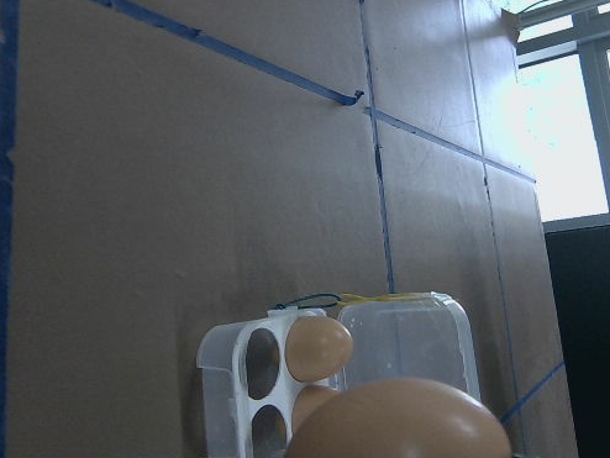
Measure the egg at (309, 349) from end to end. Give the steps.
Actual size ~ 4.5 cm
Edges: (285, 349), (352, 349)
Size in the image = 352 - 285 = 67 px
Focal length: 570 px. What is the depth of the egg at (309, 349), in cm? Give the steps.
Depth = focal length * actual size / size in the image = 570 * 4.5 / 67 = 38.3 cm
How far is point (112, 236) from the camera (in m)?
0.316
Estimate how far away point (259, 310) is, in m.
0.410
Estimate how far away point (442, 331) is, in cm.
38.2
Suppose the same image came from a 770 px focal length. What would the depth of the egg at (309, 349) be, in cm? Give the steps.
Depth = focal length * actual size / size in the image = 770 * 4.5 / 67 = 51.7 cm
